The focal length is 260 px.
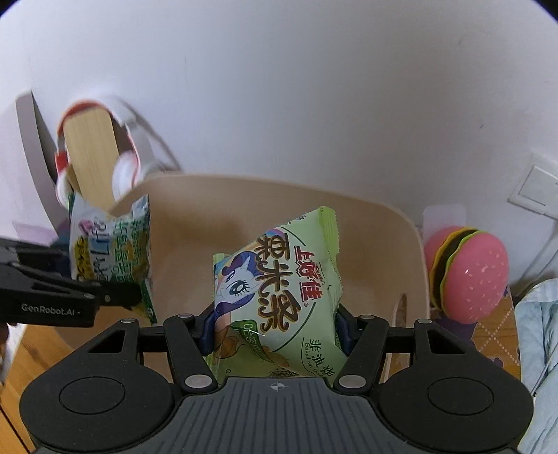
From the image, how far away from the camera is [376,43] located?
18.6cm

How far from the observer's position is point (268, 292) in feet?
0.334

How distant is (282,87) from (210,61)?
88 mm

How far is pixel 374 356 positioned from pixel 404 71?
0.885 ft

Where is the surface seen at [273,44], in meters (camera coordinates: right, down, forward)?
(0.001, -0.203, 0.210)

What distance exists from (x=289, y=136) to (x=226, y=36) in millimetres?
141

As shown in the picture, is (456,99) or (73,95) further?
(73,95)

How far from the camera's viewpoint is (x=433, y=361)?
0.057 metres

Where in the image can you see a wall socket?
(537, 191)

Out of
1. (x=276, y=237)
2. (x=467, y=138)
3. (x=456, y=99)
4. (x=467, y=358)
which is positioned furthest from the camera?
(x=467, y=138)

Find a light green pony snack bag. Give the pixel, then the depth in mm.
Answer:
[279, 297], 101 mm

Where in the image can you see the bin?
(415, 237)

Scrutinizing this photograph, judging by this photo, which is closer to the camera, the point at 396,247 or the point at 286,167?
the point at 396,247

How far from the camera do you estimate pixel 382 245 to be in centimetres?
24.9

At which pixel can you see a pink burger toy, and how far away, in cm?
(467,276), 19.2 cm

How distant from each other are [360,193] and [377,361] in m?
0.296

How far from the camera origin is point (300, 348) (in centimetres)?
9.5

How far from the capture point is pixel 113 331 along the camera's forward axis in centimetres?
7.4

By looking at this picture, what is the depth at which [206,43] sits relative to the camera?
0.711 feet

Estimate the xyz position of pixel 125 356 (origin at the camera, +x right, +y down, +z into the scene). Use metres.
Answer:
(-0.042, 0.033, 0.061)

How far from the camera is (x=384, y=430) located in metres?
0.039
